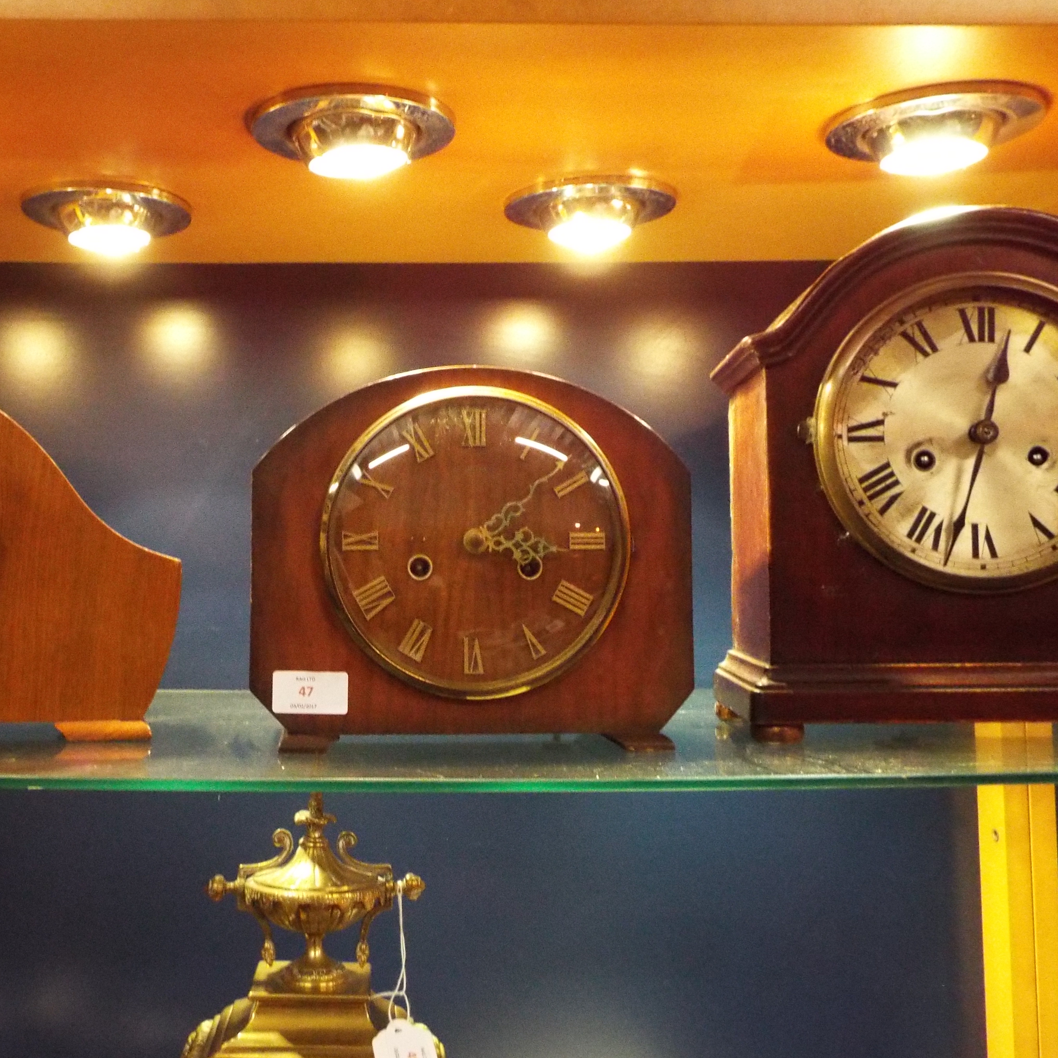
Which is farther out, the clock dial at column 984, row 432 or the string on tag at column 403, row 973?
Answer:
string on tag
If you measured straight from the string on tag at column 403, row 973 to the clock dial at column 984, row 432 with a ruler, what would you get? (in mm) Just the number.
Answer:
461
